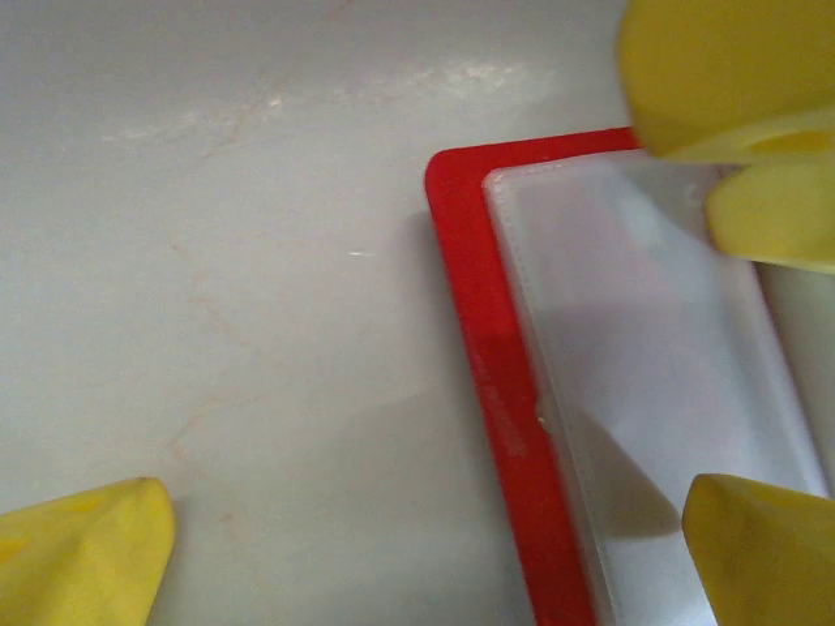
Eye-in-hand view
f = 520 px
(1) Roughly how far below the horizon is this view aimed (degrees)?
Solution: 81°
